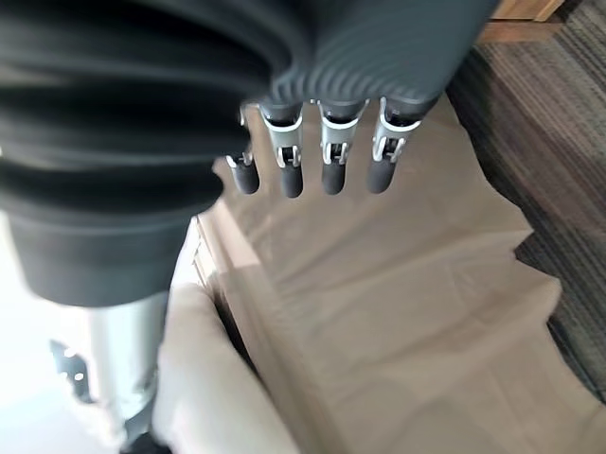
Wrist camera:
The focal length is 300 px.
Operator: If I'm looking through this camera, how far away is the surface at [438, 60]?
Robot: 0.073 m.
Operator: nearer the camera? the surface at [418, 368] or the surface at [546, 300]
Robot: The surface at [418, 368].
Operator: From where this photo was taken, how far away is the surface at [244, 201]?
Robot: 0.363 m.
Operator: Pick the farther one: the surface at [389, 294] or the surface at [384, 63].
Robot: The surface at [389, 294].
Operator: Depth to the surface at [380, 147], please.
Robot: 0.146 m.
